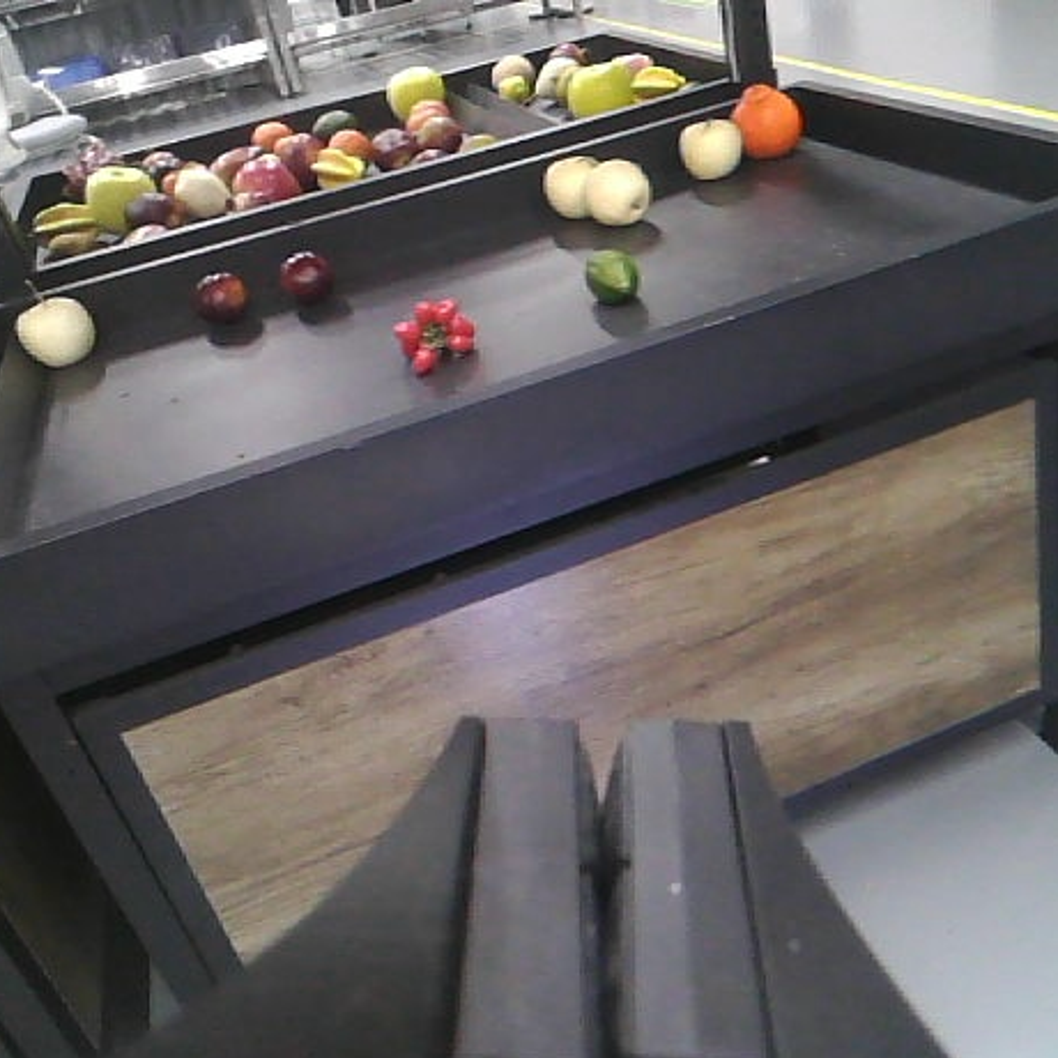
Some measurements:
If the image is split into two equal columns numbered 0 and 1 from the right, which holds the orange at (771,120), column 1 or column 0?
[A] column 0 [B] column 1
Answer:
A
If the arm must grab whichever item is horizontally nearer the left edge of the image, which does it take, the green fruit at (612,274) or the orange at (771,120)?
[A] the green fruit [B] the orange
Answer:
A
